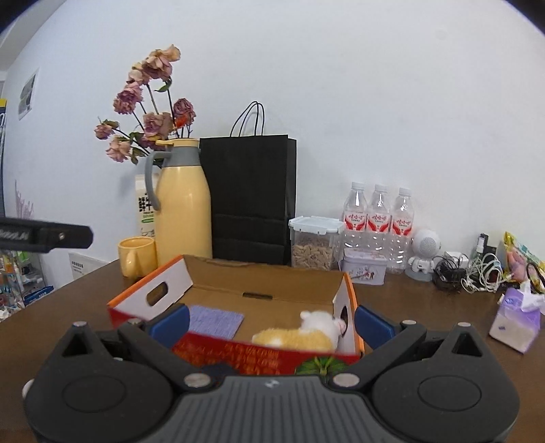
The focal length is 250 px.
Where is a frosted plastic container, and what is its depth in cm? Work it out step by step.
Position in the image: (366, 266)
Edges: (361, 283), (366, 250)
Size in pixels = √((366 - 361)² + (283 - 250)²) = 33 px
Actual size ≈ 7.8 cm
Depth = focal length · actual size / size in pixels = 250 · 7.8 / 33 = 59.1 cm
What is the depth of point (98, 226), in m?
0.948
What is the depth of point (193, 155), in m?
0.520
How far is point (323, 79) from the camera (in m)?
0.577
